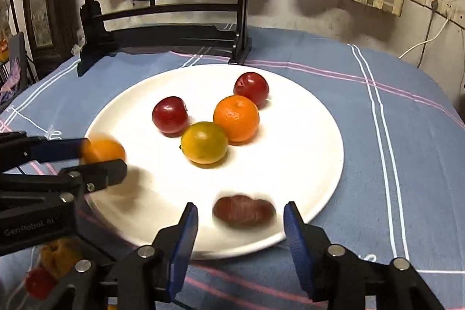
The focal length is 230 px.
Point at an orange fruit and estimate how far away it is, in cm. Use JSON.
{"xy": [236, 113], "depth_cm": 20.9}
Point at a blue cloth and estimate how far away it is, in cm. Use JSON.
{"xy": [388, 215], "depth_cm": 16.7}
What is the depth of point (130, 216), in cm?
15.6
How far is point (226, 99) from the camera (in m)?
0.217
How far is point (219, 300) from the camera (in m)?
0.128
